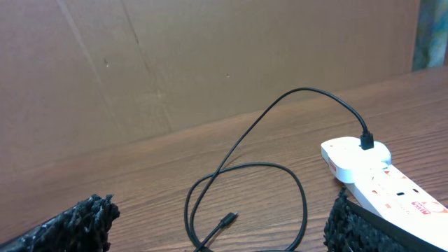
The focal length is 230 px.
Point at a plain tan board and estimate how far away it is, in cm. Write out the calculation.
Position in the image: (234, 51)
Endpoints: (150, 65), (410, 65)
Span in the image = 410 - 150 = 260 px
Physical span ~ 67.8 cm
Distance = focal length * physical span / span in the image = 230 * 67.8 / 260 = 60.0 cm
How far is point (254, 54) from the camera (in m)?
0.573
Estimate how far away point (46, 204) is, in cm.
48.6
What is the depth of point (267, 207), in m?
0.324
